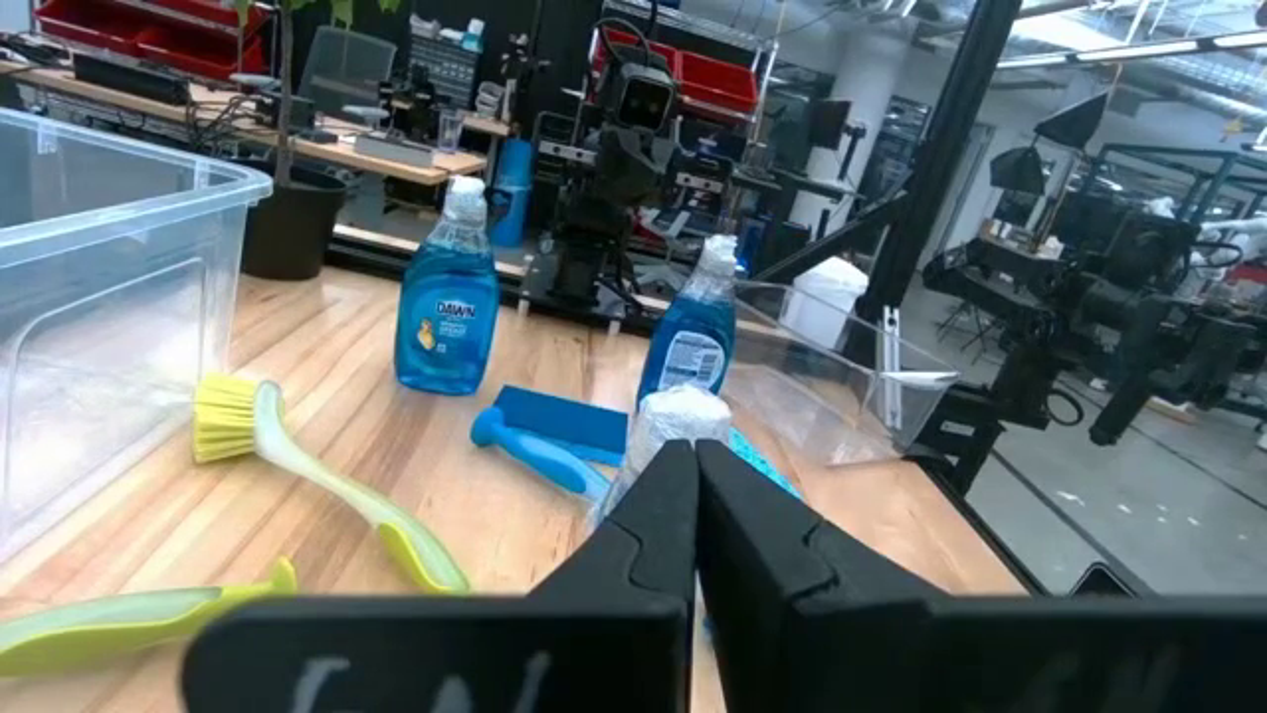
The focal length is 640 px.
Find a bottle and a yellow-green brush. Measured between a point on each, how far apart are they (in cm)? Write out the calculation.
Bottle: at (446, 317), depth ≈ 48.6 cm
Yellow-green brush: at (240, 426), depth ≈ 36.0 cm
Gap in the image plane ≈ 10.6 cm
Depth gap = 48.6 - 36.0 = 12.6 cm
Total distance = √(gap in the image plane² + depth gap²) = √(10.6² + 12.6²) = 16.5 cm
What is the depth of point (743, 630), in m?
0.075
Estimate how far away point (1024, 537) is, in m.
2.458
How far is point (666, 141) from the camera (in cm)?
57.9
